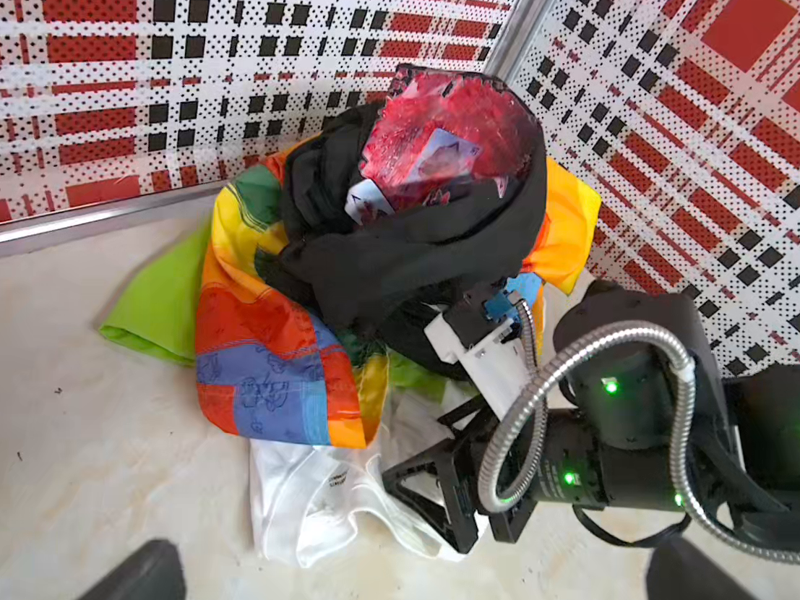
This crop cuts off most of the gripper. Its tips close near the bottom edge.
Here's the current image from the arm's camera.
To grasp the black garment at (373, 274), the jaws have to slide left.
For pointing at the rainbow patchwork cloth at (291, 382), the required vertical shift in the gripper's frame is down.
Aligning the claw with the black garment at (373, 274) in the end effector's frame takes 2.3 centimetres left and 6.0 centimetres down.
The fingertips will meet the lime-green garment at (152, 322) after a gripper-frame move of 21.0 centimetres left, 11.4 centimetres down and 28.9 centimetres forward.
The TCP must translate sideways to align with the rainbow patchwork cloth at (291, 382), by 8.3 centimetres left.
